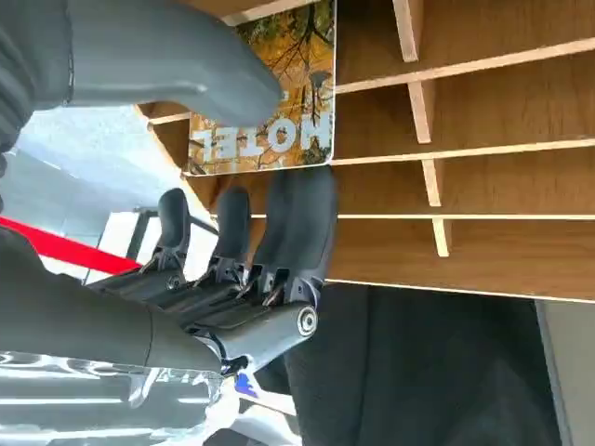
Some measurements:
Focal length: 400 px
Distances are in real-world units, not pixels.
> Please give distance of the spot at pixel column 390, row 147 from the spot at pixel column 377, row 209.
0.027 metres
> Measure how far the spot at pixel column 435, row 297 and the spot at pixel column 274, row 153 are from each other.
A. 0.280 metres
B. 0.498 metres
B
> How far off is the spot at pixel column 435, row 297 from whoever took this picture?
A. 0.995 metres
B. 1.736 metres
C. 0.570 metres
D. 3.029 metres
C
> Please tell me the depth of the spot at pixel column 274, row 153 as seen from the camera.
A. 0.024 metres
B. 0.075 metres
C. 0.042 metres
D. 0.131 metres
D
